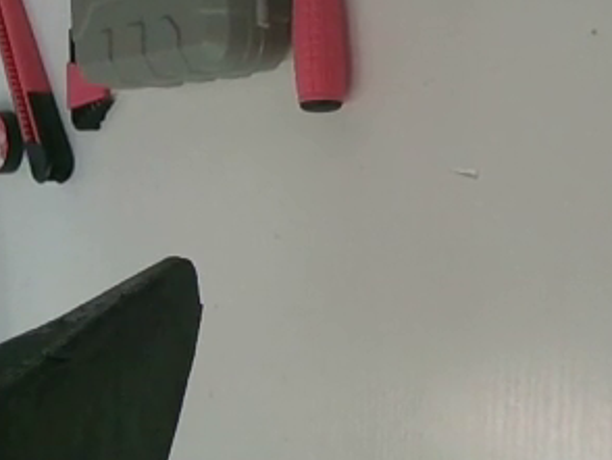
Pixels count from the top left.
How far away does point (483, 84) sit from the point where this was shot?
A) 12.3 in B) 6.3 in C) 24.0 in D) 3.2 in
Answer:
A
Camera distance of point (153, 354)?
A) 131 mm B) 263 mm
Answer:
A
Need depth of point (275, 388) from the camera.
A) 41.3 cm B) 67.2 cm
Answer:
A
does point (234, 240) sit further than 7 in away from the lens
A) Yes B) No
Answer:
A
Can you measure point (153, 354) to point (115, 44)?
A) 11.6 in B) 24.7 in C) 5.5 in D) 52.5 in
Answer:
A
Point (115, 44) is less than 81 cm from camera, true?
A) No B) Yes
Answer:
B
